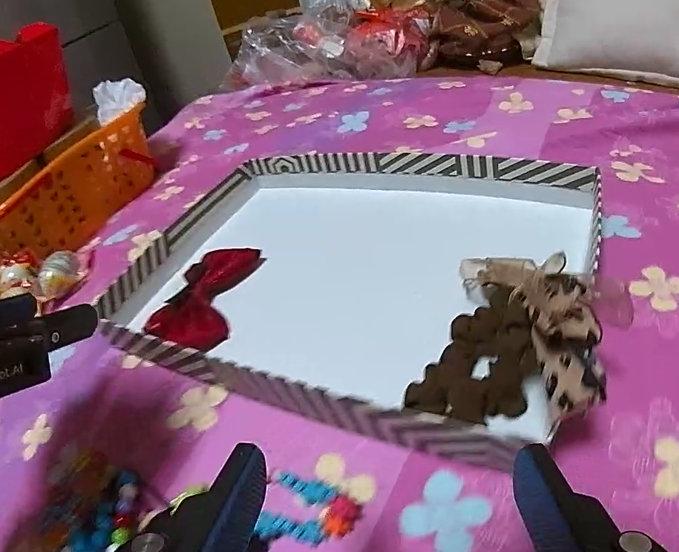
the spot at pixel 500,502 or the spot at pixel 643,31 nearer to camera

the spot at pixel 500,502

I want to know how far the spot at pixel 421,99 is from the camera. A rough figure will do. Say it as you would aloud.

five hundred ninety-six millimetres

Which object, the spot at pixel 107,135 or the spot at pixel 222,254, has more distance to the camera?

the spot at pixel 107,135

